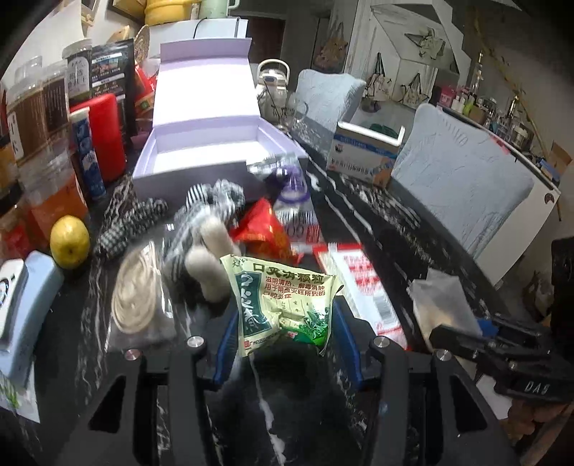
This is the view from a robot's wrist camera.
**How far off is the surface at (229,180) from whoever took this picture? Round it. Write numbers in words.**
twenty-five centimetres

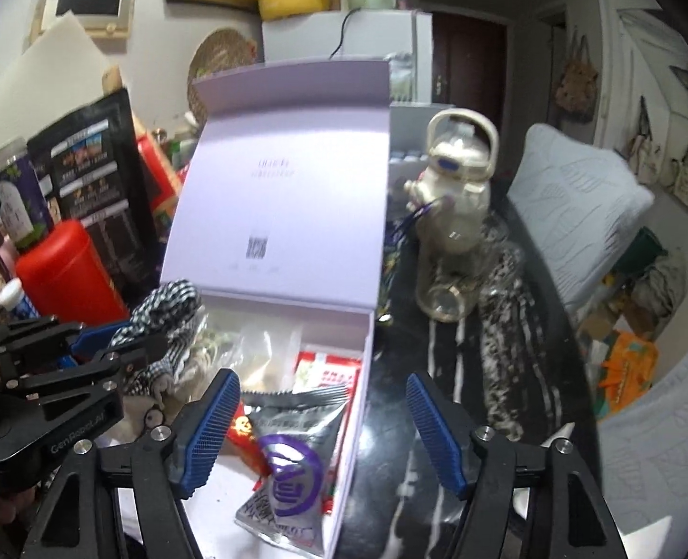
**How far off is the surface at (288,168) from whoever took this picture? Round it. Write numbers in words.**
twenty-seven centimetres

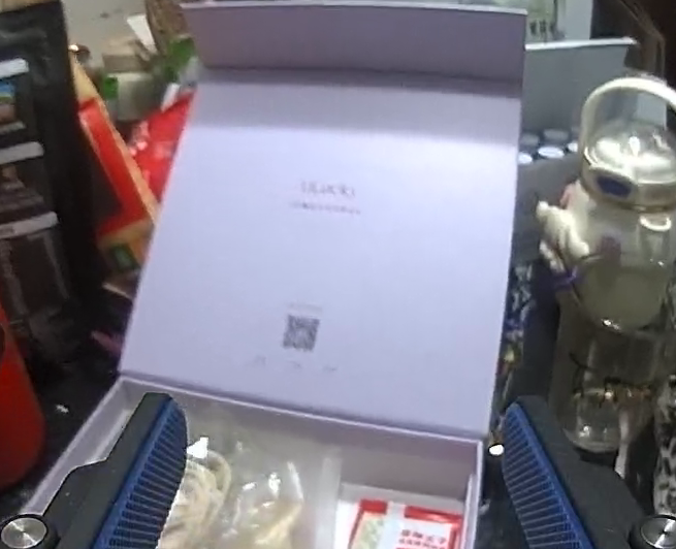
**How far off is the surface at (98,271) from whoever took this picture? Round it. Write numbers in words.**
forty-three centimetres

